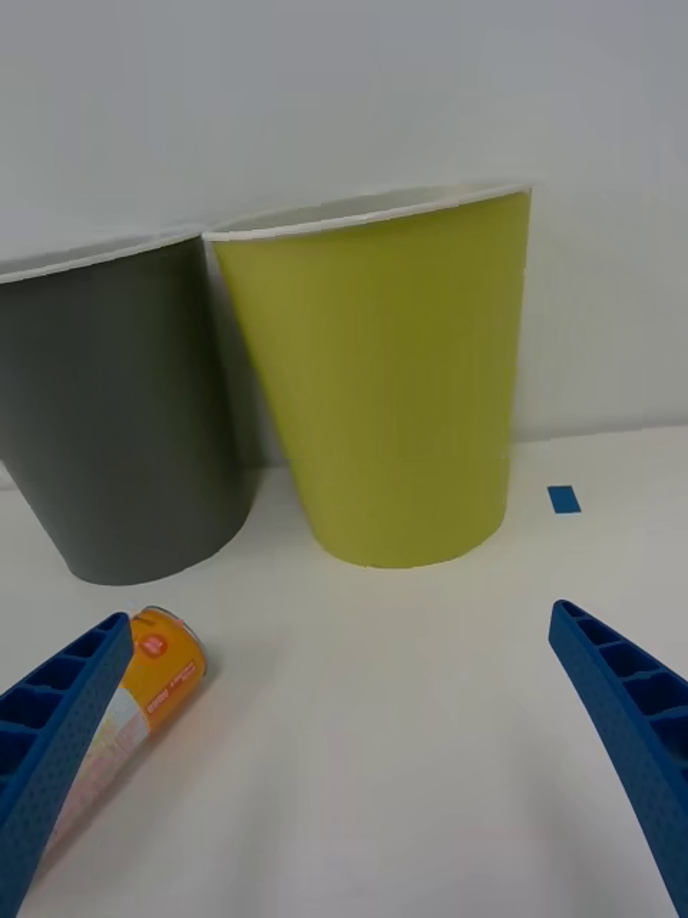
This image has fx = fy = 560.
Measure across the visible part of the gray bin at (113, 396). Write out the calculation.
True span ≈ 27.8 cm
Edges: (84, 248), (140, 582)
Span in pixels = √((140 - 84)² + (582 - 248)²) = 339 px
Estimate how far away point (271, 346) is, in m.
0.339
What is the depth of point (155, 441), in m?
0.386
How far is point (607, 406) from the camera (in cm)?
50.2
